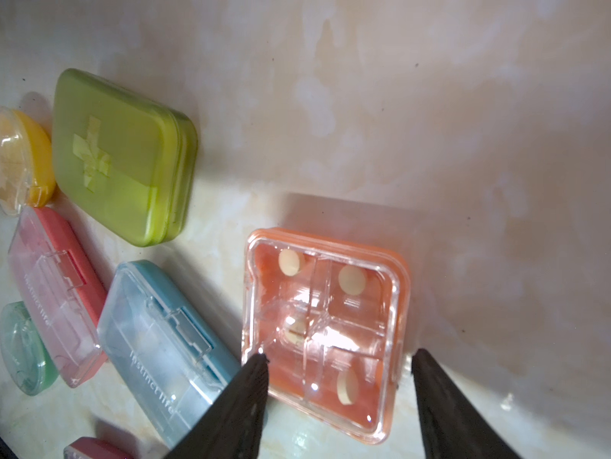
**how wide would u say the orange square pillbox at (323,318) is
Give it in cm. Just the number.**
6.9

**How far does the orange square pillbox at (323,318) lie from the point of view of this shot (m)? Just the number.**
0.104

